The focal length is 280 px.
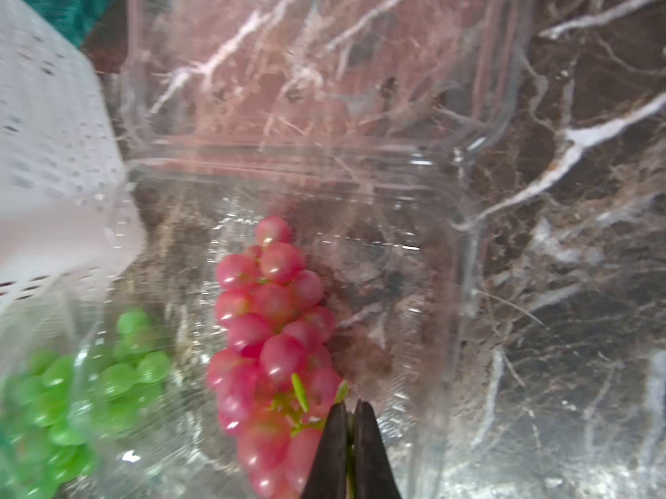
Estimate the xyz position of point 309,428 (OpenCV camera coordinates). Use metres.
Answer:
(-0.008, 0.062, 0.104)

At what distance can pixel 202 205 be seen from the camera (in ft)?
0.669

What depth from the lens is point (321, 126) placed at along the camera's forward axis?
16.6 centimetres

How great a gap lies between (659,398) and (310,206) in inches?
6.56

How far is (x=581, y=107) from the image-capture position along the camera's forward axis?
111 mm

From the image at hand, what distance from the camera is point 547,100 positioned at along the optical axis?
0.117m

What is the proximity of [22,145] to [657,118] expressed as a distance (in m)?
0.303

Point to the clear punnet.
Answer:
[460, 268]

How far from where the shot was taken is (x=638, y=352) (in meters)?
0.098

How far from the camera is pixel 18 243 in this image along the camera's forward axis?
146mm

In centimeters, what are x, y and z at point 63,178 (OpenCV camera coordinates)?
(-16.4, -4.0, 18.0)

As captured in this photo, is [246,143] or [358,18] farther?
[246,143]

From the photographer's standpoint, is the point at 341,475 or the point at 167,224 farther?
the point at 167,224

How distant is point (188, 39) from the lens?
8.79 inches

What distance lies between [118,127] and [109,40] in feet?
0.274

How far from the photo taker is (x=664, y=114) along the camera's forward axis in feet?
0.327

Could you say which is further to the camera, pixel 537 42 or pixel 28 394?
pixel 28 394

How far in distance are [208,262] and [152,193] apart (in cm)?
8.1
